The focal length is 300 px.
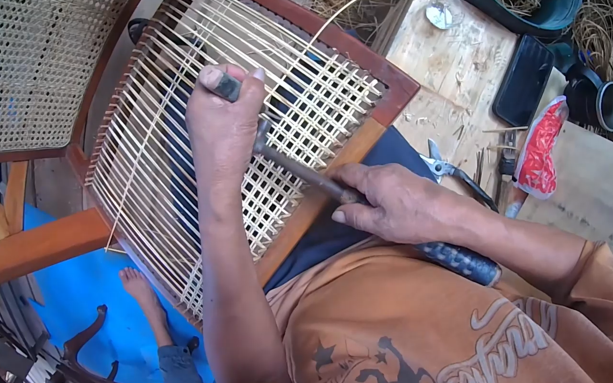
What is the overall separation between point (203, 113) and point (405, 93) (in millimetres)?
209

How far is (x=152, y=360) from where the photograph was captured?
3.344 ft

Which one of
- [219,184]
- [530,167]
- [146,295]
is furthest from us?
[146,295]

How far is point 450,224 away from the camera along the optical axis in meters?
0.221

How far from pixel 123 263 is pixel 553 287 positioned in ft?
3.445

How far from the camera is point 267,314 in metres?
0.279

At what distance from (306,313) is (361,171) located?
0.572 ft

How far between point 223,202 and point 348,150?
0.504 ft

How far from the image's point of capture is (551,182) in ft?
1.171

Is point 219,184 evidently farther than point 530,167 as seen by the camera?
No

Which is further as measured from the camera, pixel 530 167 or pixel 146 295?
pixel 146 295

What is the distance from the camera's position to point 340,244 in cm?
36.9

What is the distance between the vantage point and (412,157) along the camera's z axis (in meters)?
0.370

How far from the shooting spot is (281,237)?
36.7 centimetres

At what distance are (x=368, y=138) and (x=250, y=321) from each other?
0.228m

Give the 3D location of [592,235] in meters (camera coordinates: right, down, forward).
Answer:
(0.426, 0.067, 0.284)

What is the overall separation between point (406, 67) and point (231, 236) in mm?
332

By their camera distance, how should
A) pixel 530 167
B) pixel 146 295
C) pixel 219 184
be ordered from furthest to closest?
pixel 146 295 > pixel 530 167 > pixel 219 184

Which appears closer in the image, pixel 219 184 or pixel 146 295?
pixel 219 184

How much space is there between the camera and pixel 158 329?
813mm

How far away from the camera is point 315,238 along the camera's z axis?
390 millimetres

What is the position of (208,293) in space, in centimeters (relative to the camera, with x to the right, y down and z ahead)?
(-9.5, 9.5, 25.8)

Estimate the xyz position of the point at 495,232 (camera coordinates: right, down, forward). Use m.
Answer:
(0.162, 0.036, 0.215)
